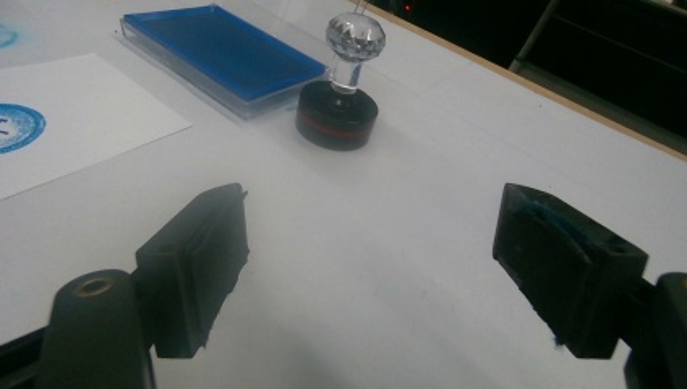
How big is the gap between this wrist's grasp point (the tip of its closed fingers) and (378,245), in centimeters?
6.9

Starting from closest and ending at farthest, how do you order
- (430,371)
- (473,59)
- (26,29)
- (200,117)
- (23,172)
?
(430,371), (23,172), (200,117), (26,29), (473,59)

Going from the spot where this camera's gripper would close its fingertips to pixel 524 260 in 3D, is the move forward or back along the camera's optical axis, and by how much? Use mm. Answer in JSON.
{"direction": "back", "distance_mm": 25}

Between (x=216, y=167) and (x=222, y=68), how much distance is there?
8.7 cm

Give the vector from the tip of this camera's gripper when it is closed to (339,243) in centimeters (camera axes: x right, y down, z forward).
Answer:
(-1.0, 1.6, 6.1)

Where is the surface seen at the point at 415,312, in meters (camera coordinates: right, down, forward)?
(0.033, 0.052, 0.156)

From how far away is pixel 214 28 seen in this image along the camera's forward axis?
28.3cm

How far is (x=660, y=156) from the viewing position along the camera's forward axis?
1.122ft

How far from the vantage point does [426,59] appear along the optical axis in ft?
1.268

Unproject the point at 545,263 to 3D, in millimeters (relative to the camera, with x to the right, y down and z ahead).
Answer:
(46, 16, 80)

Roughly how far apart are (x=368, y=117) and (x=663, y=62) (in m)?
1.557

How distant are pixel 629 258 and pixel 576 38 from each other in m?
1.671

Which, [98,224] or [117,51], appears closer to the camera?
[98,224]

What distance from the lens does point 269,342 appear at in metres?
0.132

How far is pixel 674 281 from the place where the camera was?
0.062 m

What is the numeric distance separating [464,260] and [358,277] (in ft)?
0.202

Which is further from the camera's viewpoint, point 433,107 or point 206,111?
point 433,107

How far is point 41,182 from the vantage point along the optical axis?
15.8cm

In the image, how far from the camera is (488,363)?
147 millimetres

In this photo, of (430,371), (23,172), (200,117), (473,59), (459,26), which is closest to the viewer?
(430,371)

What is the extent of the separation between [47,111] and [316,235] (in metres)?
0.165

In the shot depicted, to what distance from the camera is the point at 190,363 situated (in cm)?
12.0

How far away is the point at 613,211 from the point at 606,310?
23.9cm

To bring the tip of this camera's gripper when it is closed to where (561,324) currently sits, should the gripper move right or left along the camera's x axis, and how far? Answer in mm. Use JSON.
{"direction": "right", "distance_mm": 38}

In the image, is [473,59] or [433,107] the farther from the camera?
[473,59]

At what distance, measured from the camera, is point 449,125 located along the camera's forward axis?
289 mm

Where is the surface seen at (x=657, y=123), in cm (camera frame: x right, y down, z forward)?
(118.5, -27.0, 131.3)
